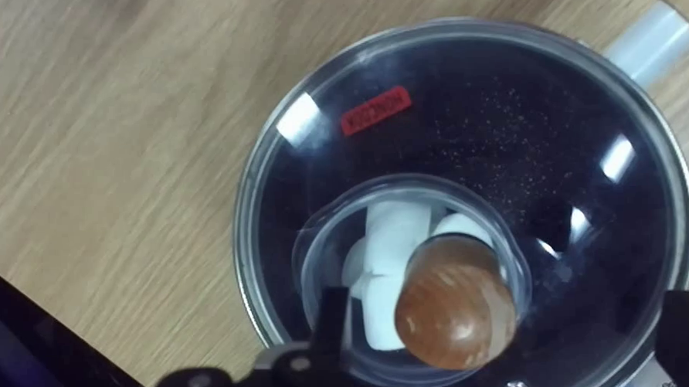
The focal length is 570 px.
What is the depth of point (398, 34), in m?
0.18
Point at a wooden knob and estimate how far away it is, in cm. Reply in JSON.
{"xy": [456, 310], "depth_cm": 15.0}
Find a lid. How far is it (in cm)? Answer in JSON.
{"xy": [473, 113], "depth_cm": 18.7}
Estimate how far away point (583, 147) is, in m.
0.18
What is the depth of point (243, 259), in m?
0.21
